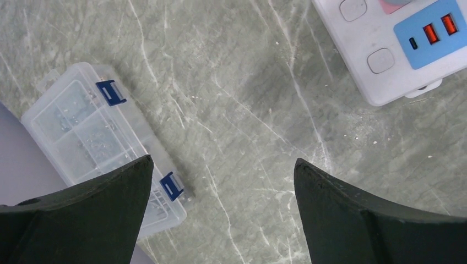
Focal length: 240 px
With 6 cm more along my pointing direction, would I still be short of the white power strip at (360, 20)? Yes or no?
yes

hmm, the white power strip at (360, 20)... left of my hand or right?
right

